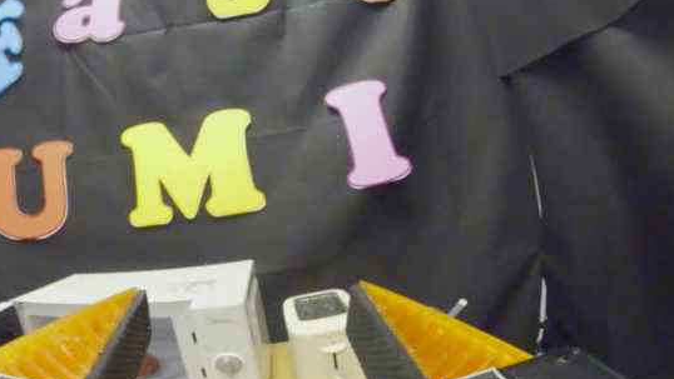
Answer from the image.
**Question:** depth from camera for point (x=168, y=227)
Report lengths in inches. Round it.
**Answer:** About 38 in.

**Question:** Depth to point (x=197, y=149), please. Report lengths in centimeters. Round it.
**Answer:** About 100 cm.

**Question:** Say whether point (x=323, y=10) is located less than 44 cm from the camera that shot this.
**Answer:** No

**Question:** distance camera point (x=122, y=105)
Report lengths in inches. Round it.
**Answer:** Its depth is about 38 in.

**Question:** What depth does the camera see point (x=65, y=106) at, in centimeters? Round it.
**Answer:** Close to 92 cm.

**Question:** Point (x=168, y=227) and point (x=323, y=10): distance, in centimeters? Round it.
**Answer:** ~82 cm

